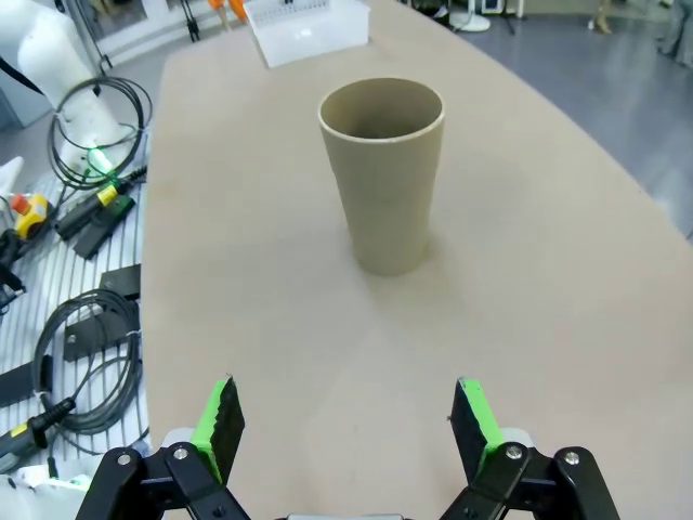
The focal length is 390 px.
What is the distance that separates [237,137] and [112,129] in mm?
439

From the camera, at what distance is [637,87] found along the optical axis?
2080 mm

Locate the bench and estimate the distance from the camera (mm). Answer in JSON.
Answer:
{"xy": [541, 270], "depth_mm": 342}

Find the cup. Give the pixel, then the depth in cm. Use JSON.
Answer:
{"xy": [381, 172], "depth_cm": 24.9}

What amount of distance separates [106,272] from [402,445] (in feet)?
1.836

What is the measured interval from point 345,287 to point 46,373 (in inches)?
20.43

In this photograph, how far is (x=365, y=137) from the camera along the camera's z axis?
30.3 centimetres

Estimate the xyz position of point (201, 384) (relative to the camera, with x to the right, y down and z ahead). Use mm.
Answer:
(-127, 96, 315)

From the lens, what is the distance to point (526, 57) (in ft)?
7.595

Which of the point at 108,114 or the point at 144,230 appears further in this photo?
the point at 108,114

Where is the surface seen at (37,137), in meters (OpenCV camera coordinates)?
(-3.017, -1.317, 2.776)

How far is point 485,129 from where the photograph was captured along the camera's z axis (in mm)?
469

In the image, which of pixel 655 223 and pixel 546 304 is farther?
pixel 655 223

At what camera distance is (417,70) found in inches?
22.69

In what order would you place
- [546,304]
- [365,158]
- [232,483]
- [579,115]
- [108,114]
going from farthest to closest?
[579,115] > [108,114] > [546,304] > [232,483] > [365,158]

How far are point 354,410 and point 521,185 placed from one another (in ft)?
0.988

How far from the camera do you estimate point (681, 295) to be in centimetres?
30.2

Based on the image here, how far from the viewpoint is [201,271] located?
1.264 ft

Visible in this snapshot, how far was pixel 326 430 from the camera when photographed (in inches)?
11.20
